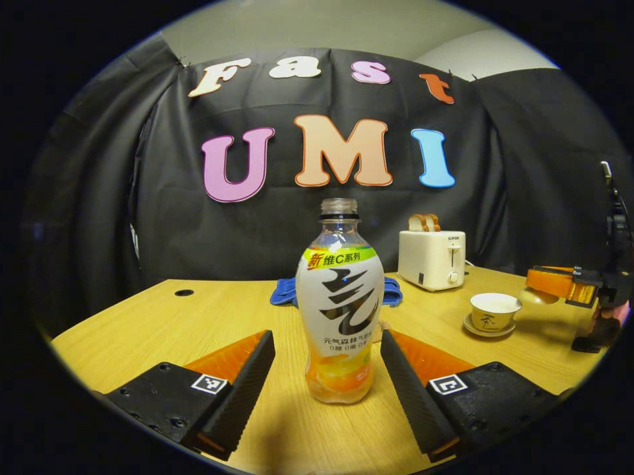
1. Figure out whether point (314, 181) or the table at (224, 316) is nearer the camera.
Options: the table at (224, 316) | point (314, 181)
the table at (224, 316)
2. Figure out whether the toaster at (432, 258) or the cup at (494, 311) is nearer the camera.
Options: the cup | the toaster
the cup
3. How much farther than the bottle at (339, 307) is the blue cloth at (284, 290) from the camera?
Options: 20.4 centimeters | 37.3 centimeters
37.3 centimeters
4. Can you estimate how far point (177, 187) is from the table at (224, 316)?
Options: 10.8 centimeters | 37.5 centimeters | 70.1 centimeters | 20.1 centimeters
70.1 centimeters
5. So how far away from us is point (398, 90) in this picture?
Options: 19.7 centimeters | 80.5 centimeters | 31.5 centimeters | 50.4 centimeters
80.5 centimeters
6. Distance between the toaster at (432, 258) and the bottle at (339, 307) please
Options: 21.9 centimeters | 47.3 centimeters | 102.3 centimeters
47.3 centimeters
